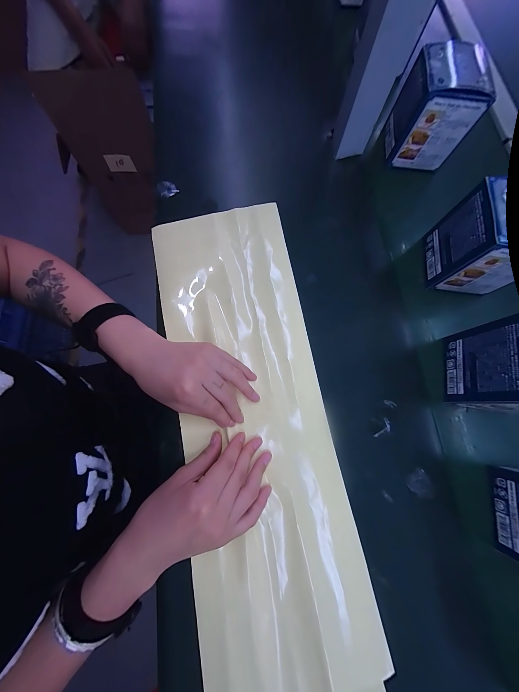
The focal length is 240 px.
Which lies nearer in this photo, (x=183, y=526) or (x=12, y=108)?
(x=183, y=526)

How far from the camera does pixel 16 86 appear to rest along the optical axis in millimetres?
737

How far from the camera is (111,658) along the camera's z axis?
2.927 feet

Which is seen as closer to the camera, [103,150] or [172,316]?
[172,316]

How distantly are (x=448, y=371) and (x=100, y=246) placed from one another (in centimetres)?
137.6

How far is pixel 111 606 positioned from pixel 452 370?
40.1 centimetres

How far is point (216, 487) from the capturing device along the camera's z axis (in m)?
0.201

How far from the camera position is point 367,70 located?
0.867 ft

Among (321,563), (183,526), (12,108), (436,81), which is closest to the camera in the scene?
(183,526)

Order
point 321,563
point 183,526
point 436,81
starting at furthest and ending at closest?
point 436,81
point 321,563
point 183,526

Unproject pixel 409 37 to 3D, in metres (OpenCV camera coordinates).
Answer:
(0.156, -0.320, 0.245)

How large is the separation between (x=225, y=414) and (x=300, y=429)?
94 mm

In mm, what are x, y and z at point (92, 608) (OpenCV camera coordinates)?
(-133, 209, 187)

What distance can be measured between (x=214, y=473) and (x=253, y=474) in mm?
45

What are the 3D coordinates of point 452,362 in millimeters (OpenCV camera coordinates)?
(227, 20, 276)

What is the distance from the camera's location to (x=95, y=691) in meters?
0.845

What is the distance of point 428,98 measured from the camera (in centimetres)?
27.9

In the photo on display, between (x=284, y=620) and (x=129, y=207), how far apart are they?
130.9 cm

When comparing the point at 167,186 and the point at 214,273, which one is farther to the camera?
the point at 167,186

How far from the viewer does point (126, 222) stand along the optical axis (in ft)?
3.540

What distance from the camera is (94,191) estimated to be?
3.159 feet

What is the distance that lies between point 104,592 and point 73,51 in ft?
5.330

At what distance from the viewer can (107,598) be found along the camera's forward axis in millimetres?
189
